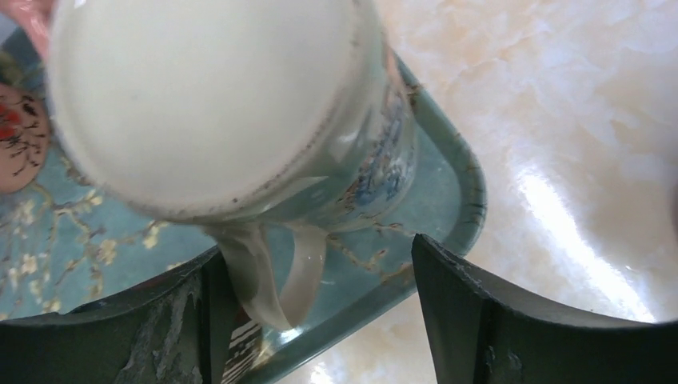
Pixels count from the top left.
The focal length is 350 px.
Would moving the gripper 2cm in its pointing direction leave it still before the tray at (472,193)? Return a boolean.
True

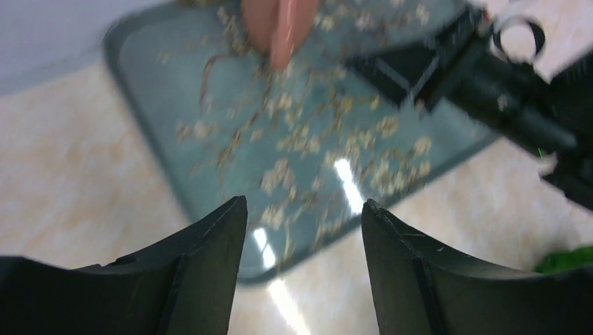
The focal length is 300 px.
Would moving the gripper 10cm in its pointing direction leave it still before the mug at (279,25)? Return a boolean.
True

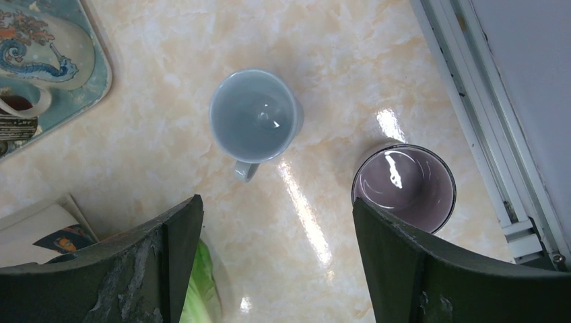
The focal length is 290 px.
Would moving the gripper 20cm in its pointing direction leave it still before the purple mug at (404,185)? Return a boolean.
False

